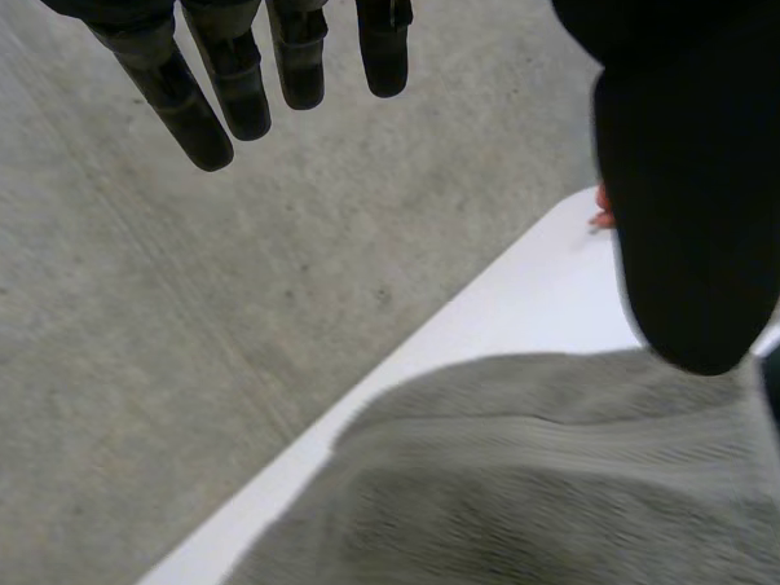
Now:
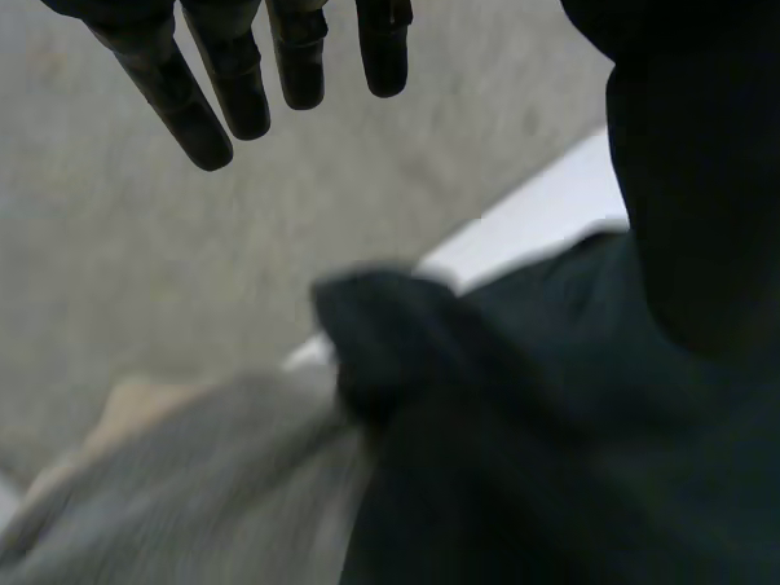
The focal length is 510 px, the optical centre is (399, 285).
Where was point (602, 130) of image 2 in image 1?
[453, 299]
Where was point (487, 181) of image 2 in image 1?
[344, 361]
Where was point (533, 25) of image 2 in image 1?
[378, 209]
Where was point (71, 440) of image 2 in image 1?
out of view
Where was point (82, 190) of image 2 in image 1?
out of view
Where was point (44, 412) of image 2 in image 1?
out of view
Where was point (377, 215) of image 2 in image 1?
[224, 413]
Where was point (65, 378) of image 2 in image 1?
out of view
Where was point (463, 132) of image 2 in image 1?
[316, 315]
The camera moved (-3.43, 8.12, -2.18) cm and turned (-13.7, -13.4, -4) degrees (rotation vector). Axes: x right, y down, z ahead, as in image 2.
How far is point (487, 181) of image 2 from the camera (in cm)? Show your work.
In image 1: (344, 361)
Lens distortion: small
Without the rotation = (344, 361) rotated by (13.7, 13.4, 4) degrees = (463, 238)
Shift in y = 238 - 181 = 57 px
Pixels from centre = 238 - 285 = -47 px
Depth = (focal length * move down - pixels from centre * move ahead) / shift = (510 * 8.12 - (-47) * (-2.18)) / 57 = (4141.2 - 102.46) / 57 = 4038.74 / 57 = 70.9 cm
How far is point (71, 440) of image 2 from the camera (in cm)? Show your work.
In image 1: out of view, so can't triangulate
Estimated depth ≈ 58.7 cm
